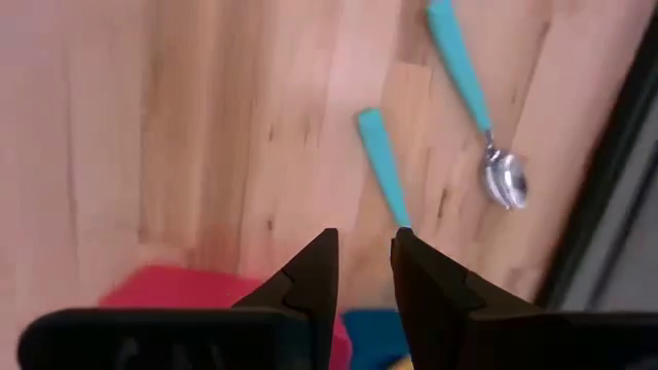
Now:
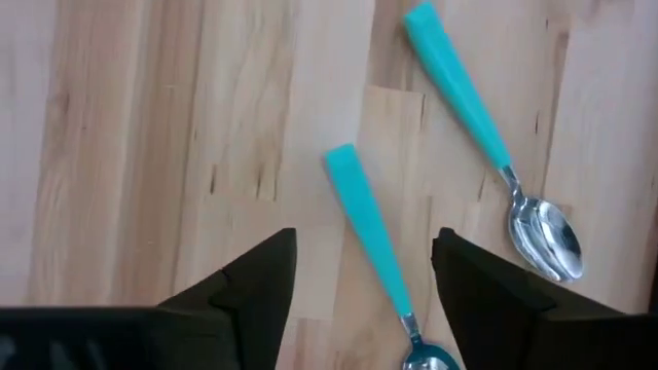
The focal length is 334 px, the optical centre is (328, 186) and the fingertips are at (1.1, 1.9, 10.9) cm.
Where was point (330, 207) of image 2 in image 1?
[357, 154]
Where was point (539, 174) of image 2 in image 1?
[509, 133]
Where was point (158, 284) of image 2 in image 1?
[231, 212]
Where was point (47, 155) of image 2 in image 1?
[145, 109]
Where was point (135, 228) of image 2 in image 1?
[213, 171]
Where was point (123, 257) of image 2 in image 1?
[206, 193]
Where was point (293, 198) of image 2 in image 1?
[331, 147]
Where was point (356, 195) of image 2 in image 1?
[379, 148]
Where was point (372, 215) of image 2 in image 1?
[389, 162]
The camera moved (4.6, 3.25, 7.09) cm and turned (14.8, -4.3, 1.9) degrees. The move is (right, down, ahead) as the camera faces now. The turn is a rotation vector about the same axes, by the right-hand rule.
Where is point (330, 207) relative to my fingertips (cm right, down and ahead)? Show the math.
Match in image 1: (357, 154)
Lens distortion: small
Corrected for the turn = (357, 154) rotated by (-14.8, 4.3, -1.9) degrees = (383, 240)
Disparity in x = 383 - 330 = 53 px
Pixels from centre = 383 - 328 = 55 px
Depth = (focal length * move right - pixels from centre * move ahead) / disparity = (334 * 4.6 - 55 * 7.09) / 53 = (1536.4 - 389.95) / 53 = 1146.45 / 53 = 21.6 cm
Right of the camera = (x - centre x) * depth / focal length = (330 - 328) * 21.6 / 334 = 0.1 cm
Down from the camera = (y - centre y) * depth / focal length = (207 - 186) * 21.6 / 334 = 1.4 cm
From the fingertips = (right, down, depth) - fingertips = (0.1, 1.4, 21.6) - (1.1, 1.9, 10.9) = (-1.0, -0.5, 10.7) cm
Between the fingers? no
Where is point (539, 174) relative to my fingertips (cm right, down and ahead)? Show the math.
Match in image 1: (509, 133)
Lens distortion: small
Corrected for the turn = (509, 133) rotated by (-14.8, 4.3, -1.9) degrees = (540, 213)
Disparity in y = 213 - 174 = 39 px
Pixels from centre = 213 - 186 = 27 px
Depth = (focal length * move down - pixels from centre * move ahead) / disparity = (334 * 3.25 - 27 * 7.09) / 39 = (1085.5 - 191.43) / 39 = 894.07 / 39 = 22.9 cm
Right of the camera = (x - centre x) * depth / focal length = (539 - 328) * 22.9 / 334 = 14.5 cm
Down from the camera = (y - centre y) * depth / focal length = (174 - 186) * 22.9 / 334 = -0.8 cm
From the fingertips = (right, down, depth) - fingertips = (14.5, -0.8, 22.9) - (1.1, 1.9, 10.9) = (13.4, -2.7, 12.0) cm
Between the fingers? no
